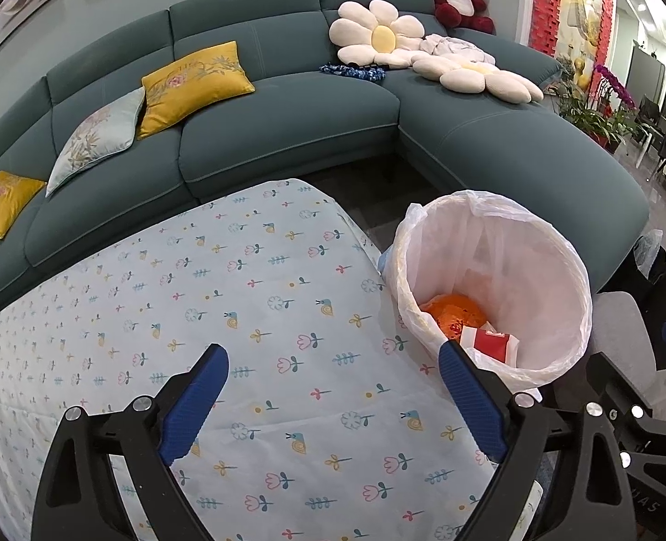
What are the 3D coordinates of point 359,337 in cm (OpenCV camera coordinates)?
(2.5, 6.3, 26.1)

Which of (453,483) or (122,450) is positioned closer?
(122,450)

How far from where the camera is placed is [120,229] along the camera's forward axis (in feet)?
2.230

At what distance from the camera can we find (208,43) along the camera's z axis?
83.2 cm

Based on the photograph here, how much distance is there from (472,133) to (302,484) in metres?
0.765

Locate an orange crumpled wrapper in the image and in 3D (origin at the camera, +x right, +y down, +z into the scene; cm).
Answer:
[454,310], at (18.6, 6.1, 40.0)

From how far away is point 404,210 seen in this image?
102.2 centimetres

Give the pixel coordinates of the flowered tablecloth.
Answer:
(239, 310)

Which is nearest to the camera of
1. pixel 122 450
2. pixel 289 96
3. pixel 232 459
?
pixel 122 450

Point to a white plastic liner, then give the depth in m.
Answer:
[555,259], 0.291 m

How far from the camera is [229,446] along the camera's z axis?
20.1cm

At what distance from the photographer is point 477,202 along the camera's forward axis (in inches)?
13.00

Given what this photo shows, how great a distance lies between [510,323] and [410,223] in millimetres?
263

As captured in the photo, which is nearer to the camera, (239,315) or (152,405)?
(152,405)

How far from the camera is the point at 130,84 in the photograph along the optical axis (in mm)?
784

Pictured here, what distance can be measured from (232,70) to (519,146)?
3.063 ft

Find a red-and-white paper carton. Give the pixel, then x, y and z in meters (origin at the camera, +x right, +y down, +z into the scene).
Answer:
(491, 342), at (0.213, 0.098, 0.328)

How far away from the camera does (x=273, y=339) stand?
0.868 ft

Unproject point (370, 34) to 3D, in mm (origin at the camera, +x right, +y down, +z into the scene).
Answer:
(176, -1096, 958)

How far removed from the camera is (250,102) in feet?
2.422

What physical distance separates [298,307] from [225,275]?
0.334 feet
